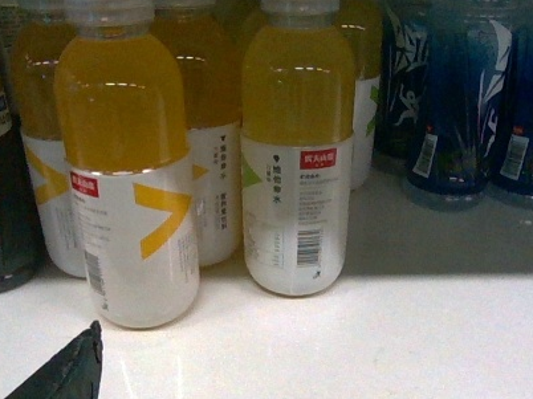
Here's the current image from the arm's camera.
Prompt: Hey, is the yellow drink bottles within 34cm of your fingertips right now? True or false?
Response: true

